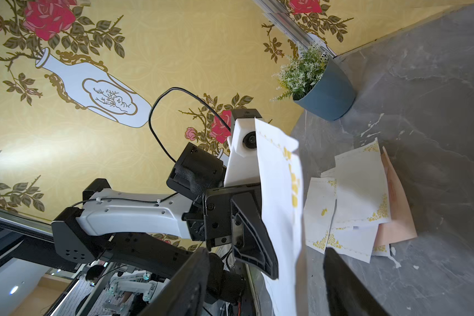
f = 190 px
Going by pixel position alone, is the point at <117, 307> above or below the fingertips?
below
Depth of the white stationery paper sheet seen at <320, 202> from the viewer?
16.7 inches
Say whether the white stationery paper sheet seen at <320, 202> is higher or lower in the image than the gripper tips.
higher
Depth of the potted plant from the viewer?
17.9 inches
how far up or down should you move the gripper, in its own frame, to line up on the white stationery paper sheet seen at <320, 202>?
down by 7.8 inches
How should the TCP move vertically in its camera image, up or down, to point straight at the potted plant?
up
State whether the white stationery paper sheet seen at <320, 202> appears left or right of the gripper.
right
